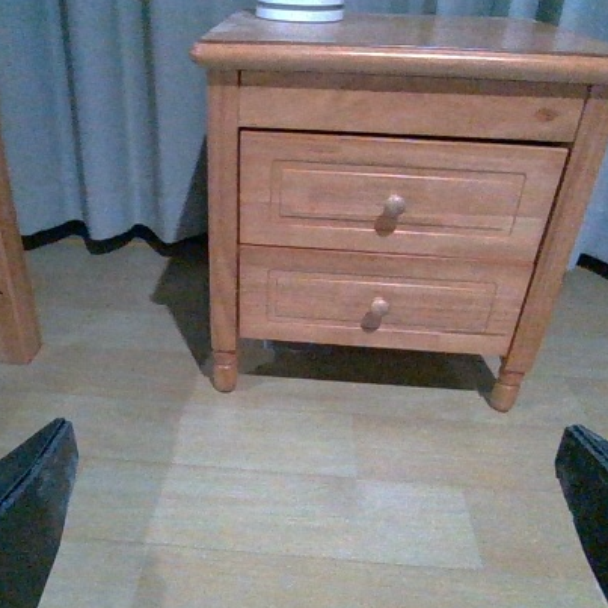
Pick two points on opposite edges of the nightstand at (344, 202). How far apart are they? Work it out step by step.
Real span ≈ 42.7 cm
Edge pixels: (209, 193), (581, 219)
Span in pixels = √((581 - 209)² + (219 - 193)²) = 373 px
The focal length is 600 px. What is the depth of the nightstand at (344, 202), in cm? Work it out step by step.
Depth = focal length · real span / span in pixels = 600 · 42.7 / 373 = 68.7 cm
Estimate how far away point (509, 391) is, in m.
0.817
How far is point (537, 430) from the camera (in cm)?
84.8
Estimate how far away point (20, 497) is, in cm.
8.1
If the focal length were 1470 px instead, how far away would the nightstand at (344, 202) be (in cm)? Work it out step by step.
Depth = focal length · real span / span in pixels = 1470 · 42.7 / 373 = 168.3 cm
